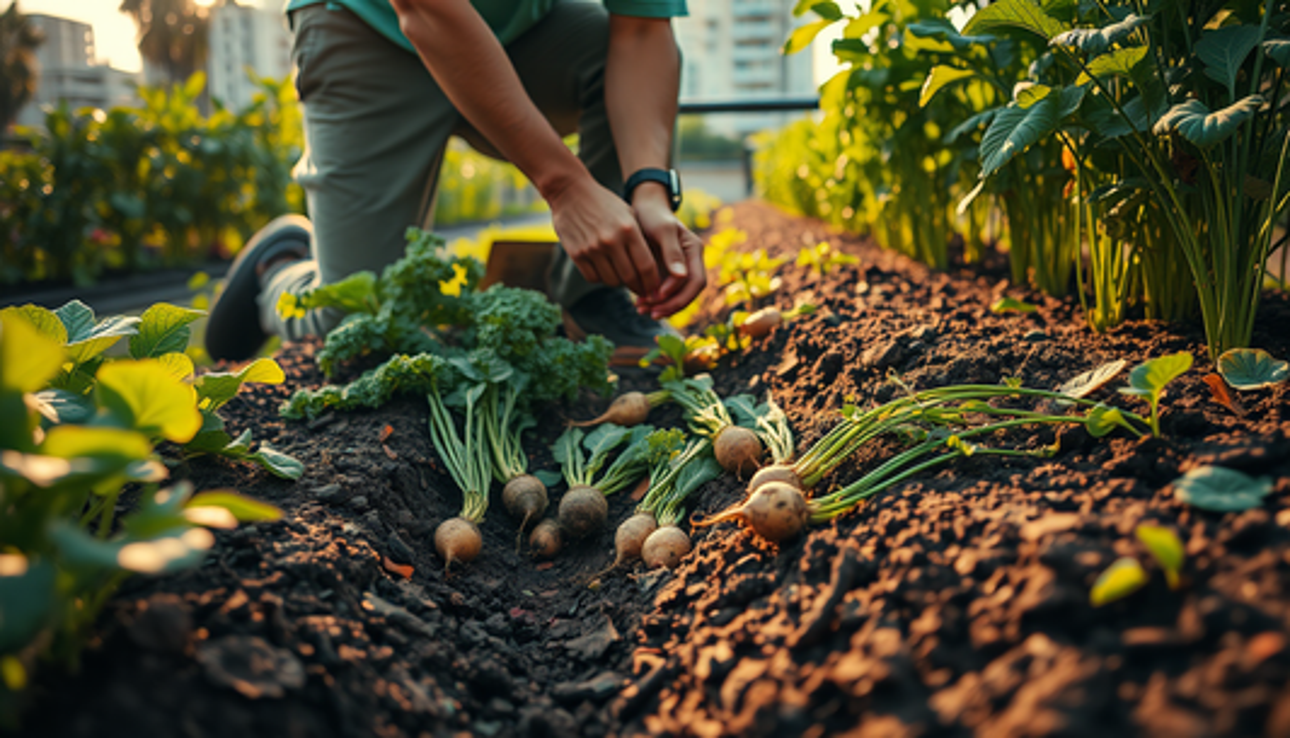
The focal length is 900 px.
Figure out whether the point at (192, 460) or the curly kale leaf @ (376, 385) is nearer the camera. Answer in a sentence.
Looking at the curly kale leaf @ (376, 385) and the point at (192, 460), the camera sits closer to the point at (192, 460).
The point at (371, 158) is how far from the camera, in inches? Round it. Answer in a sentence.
The estimated depth of the point at (371, 158) from the camera is 52 inches.
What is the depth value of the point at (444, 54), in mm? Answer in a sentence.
The point at (444, 54) lies at roughly 981 millimetres from the camera.
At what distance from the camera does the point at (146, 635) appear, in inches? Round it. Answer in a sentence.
The camera is separated from the point at (146, 635) by 20 inches.
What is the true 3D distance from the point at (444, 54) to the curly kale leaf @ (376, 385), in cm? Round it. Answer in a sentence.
The direct distance between the point at (444, 54) and the curly kale leaf @ (376, 385) works out to 37 centimetres.
